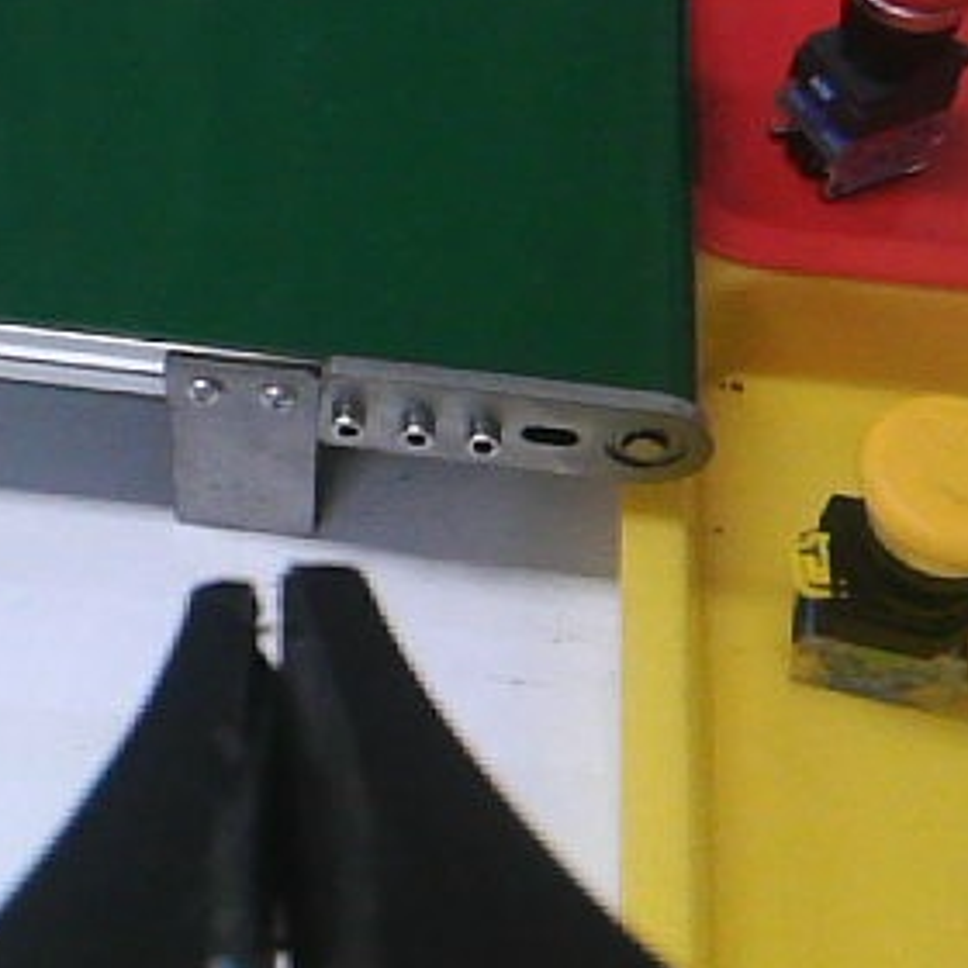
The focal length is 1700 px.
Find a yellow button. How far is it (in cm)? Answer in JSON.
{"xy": [955, 482], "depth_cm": 32.7}
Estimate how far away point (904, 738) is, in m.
0.373
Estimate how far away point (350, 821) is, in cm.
8.2
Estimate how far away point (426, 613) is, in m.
0.393
